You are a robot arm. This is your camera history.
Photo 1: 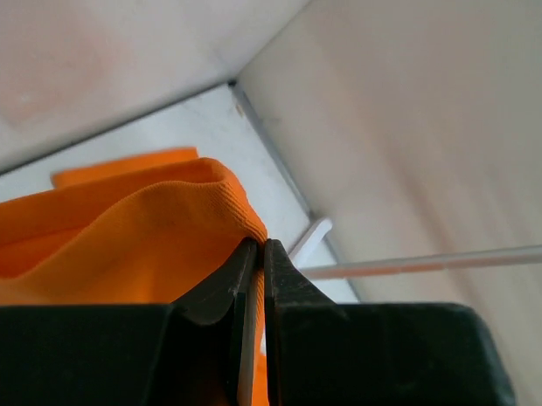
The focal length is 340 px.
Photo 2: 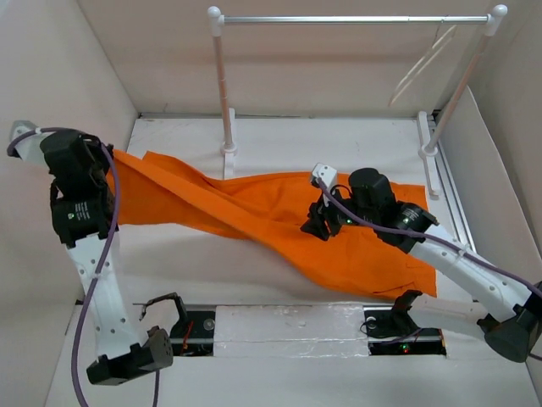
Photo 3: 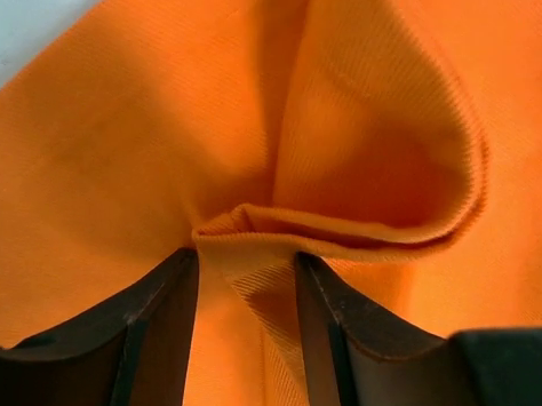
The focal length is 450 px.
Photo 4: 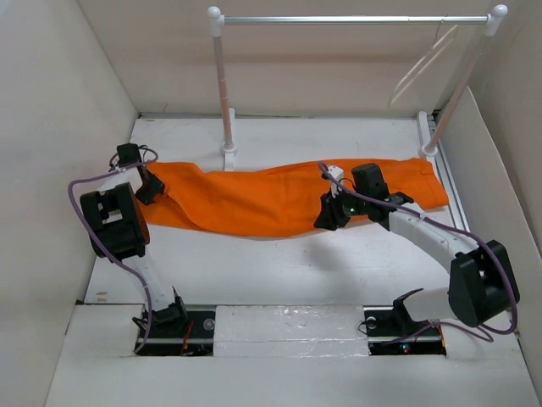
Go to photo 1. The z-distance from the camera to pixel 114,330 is 0.03 meters.
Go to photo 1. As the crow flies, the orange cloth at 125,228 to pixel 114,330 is 0.13 meters.
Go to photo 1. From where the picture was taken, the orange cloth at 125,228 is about 0.15 meters away.
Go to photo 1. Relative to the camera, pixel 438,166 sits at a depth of 0.58 meters.
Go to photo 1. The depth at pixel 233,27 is 0.45 meters.
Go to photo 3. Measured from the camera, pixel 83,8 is 0.11 meters away.
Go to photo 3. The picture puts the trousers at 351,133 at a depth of 0.13 meters.
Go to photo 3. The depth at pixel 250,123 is 0.13 meters.
